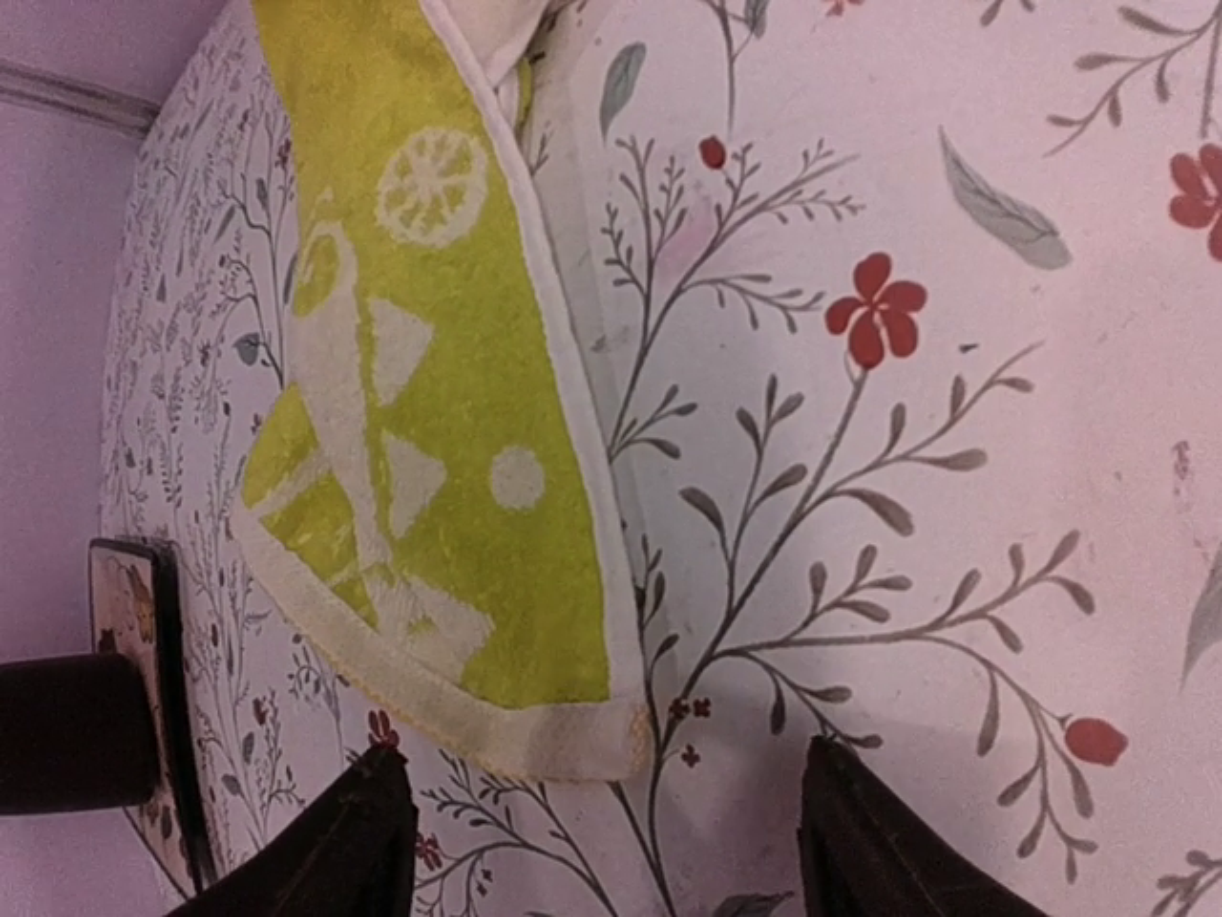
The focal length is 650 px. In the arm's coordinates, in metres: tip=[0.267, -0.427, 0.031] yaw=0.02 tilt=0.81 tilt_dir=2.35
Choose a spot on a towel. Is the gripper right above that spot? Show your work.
Towel: pixel (426, 516)
Where the gripper would land: (687, 734)
Offset right in the picture: about -0.056 m
Offset up in the picture: about 0.042 m
Picture right, in the arm's axes = (cos(yaw), sin(yaw)) = (cos(0.02), sin(0.02)) = (1.000, 0.020)
Picture up, in the arm's axes = (-sin(yaw), cos(yaw)) = (-0.020, 1.000)
Move = offset right * picture right + offset up * picture up = -0.056 * (1.000, 0.020) + 0.042 * (-0.020, 1.000) = (-0.057, 0.041) m
Target = tip + move = (0.267, -0.427) + (-0.057, 0.041) = (0.210, -0.386) m
Length of the move = sqrt((-0.057)^2 + 0.041^2) = 0.070 m
Lined up (within 0.02 m)? 0.070 >= 0.02, so no
